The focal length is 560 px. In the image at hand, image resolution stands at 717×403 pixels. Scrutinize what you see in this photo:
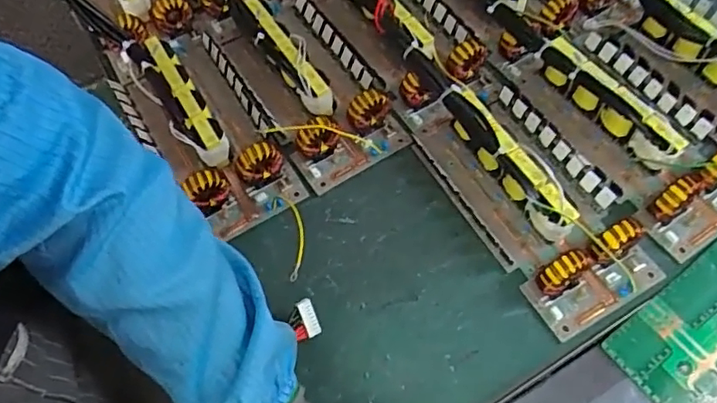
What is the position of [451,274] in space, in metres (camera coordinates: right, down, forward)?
(0.096, 0.075, 0.577)

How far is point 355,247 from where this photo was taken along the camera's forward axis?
0.594m

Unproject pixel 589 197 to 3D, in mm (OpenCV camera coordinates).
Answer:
(246, -5, 596)

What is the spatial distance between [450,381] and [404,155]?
257 mm

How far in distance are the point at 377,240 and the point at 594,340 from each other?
0.760 feet

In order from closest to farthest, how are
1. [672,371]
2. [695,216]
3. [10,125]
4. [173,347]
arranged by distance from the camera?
[10,125] → [173,347] → [672,371] → [695,216]

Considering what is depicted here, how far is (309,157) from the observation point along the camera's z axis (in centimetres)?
64.1

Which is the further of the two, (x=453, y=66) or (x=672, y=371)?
(x=453, y=66)

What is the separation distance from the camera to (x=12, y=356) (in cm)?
30.9

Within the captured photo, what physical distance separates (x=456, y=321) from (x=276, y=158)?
9.97 inches

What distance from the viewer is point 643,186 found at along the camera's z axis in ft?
2.003

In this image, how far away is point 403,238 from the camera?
1.965 feet

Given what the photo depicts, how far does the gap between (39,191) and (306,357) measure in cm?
32.0

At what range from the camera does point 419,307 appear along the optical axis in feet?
1.835

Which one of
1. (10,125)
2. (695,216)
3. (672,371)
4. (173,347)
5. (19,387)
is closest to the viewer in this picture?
(10,125)

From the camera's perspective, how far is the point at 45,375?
0.332 meters

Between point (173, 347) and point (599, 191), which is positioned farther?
point (599, 191)

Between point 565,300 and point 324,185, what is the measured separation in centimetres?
27.8

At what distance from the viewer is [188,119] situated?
622mm

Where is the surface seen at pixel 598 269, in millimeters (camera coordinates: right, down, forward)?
(238, 68, 555)

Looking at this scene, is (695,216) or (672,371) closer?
(672,371)

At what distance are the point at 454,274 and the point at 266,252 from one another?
199mm

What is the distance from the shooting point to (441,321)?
0.550 meters
